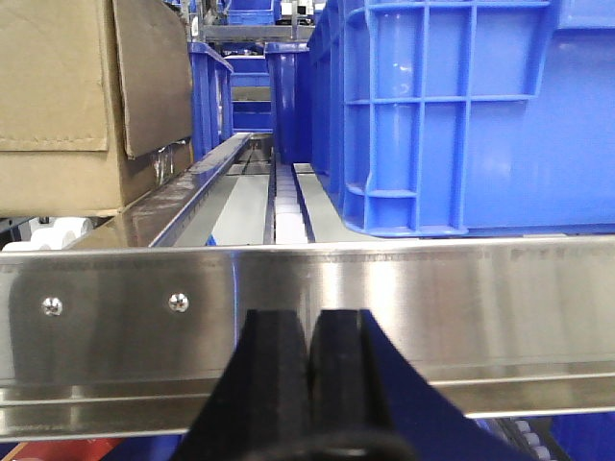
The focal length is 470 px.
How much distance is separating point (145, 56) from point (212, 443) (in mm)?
416

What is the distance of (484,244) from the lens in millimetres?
219

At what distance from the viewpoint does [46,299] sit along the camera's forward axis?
0.714 ft

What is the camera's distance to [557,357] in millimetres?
240

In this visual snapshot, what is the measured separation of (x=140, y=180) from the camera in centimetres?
41.7

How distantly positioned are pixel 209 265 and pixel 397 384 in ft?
0.50

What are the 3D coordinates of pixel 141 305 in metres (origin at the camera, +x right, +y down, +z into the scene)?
(-0.077, 0.042, 0.222)

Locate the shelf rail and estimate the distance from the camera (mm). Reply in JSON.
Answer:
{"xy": [432, 299], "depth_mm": 231}

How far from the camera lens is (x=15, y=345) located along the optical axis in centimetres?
21.8

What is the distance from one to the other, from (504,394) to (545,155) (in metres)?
0.14

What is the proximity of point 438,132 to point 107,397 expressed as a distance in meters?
0.22

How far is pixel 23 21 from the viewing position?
33.4 centimetres

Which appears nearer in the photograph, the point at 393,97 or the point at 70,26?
the point at 393,97

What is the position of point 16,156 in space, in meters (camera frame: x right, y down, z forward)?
(-0.217, -0.045, 0.357)

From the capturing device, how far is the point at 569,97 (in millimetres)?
273

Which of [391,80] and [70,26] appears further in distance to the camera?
[70,26]

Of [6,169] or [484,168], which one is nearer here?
[484,168]

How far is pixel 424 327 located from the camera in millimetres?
233

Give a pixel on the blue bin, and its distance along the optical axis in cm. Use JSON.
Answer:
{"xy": [460, 114], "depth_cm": 27.4}
